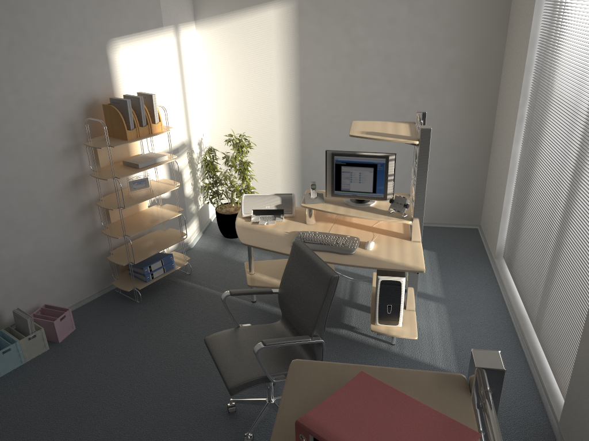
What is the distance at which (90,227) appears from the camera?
426 cm

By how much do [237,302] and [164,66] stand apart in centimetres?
217

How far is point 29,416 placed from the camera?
3222 mm

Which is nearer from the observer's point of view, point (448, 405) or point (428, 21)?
point (448, 405)

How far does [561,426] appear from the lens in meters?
2.97

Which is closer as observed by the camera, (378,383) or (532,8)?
(378,383)

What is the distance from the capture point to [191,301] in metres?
4.36

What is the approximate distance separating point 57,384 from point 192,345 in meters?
0.93

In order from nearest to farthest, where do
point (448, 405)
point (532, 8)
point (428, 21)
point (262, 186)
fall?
1. point (448, 405)
2. point (532, 8)
3. point (428, 21)
4. point (262, 186)

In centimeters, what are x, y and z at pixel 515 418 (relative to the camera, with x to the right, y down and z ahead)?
(134, 121, 310)

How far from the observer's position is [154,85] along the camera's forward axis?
14.6ft

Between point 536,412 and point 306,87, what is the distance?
355cm

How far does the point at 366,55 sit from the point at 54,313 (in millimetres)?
3624

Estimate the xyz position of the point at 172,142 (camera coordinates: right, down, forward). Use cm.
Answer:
(-114, -73, 478)

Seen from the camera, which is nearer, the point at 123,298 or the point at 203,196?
the point at 123,298

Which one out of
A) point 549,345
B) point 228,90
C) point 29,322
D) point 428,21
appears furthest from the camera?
point 228,90

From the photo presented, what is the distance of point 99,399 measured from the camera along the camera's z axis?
3340 mm

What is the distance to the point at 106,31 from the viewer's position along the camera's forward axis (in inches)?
157

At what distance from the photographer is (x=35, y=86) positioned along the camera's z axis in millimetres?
3636

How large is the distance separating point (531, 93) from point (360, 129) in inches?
59.5

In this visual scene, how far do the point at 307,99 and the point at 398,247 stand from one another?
2280mm

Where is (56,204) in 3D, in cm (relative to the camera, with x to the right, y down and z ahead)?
(-185, -12, 397)

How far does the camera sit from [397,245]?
3629 millimetres
